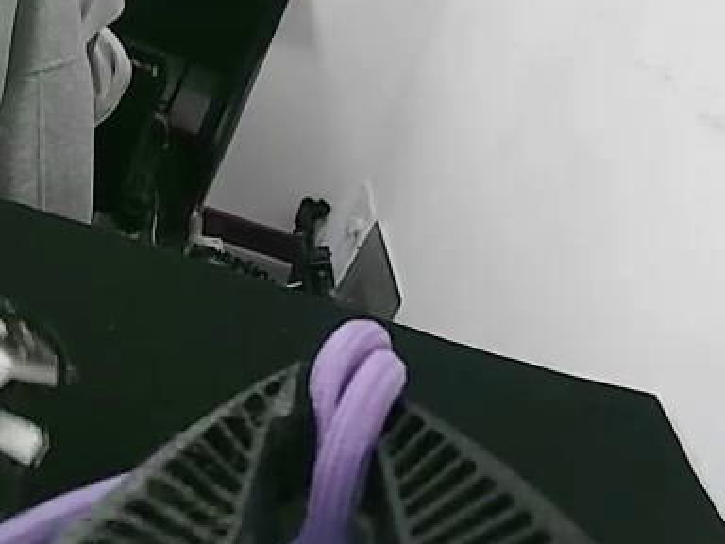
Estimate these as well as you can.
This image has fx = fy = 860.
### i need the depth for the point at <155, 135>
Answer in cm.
roughly 208.0 centimeters

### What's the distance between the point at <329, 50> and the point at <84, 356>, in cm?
roughly 160.0 centimeters

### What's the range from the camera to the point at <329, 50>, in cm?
roughly 200.0 centimeters

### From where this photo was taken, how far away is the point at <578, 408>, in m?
roughly 0.683 meters

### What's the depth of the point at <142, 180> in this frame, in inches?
roughly 83.1 inches

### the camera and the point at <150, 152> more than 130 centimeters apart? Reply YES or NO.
YES

